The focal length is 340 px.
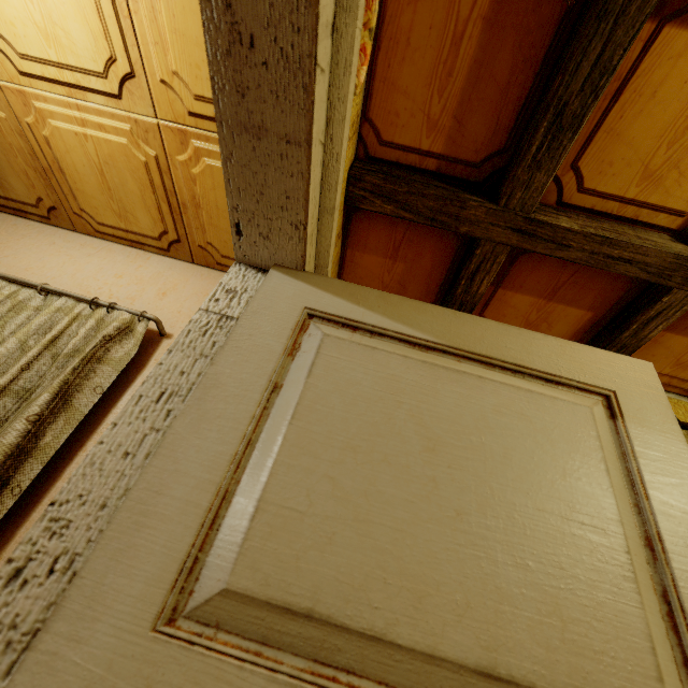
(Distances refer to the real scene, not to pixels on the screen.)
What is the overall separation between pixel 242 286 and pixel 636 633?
3.56 feet

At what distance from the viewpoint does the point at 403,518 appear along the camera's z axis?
0.62m

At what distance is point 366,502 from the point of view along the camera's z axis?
0.63 m

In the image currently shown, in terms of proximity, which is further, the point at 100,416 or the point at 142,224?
the point at 142,224

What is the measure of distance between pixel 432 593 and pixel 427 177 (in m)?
1.48

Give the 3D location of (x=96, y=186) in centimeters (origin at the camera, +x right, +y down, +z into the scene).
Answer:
(-143, -91, 198)

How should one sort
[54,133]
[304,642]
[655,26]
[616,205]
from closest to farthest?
[304,642]
[655,26]
[616,205]
[54,133]

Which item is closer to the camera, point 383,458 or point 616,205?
point 383,458

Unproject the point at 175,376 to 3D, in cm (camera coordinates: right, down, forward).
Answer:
(-38, 7, 78)

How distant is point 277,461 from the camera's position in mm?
658

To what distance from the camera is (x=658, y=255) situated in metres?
1.40

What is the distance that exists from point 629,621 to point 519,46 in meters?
1.55

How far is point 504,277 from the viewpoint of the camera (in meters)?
1.78

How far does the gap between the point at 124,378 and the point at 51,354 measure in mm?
325

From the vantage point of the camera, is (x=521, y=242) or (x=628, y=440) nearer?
(x=628, y=440)

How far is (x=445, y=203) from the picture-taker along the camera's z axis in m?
1.45

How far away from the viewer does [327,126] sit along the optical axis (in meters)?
0.82

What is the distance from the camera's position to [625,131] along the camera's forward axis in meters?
1.23

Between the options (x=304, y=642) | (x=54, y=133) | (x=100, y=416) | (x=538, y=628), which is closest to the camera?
(x=304, y=642)

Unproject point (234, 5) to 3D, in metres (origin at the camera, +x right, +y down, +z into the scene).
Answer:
(-0.19, -0.60, 0.61)

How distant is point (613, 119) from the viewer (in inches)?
47.9

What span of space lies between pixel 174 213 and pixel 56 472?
1.42m

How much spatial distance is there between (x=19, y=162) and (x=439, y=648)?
291 cm
